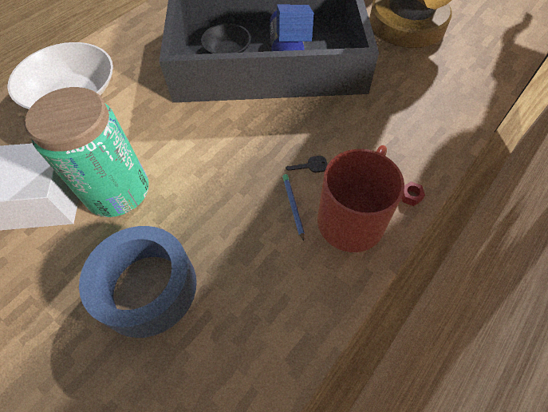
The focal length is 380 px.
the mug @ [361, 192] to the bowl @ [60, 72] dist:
50.4 centimeters.
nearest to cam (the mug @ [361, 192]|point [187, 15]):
The mug @ [361, 192].
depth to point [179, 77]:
54.6 centimeters.
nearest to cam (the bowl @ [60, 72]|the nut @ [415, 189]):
The nut.
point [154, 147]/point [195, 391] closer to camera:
Point [195, 391].
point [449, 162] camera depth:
51.9 centimeters.
